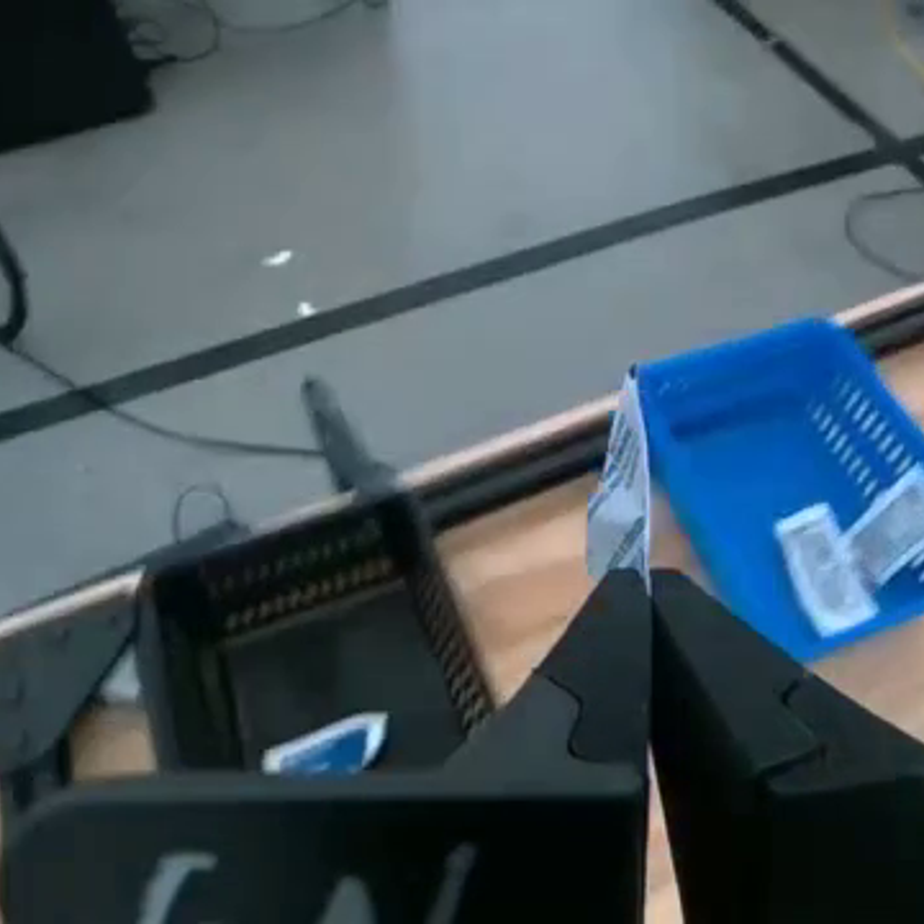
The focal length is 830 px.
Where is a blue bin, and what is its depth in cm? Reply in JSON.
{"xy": [748, 396], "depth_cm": 41.9}
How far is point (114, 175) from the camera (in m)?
1.886
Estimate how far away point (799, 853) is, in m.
0.053
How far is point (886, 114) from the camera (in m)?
2.114
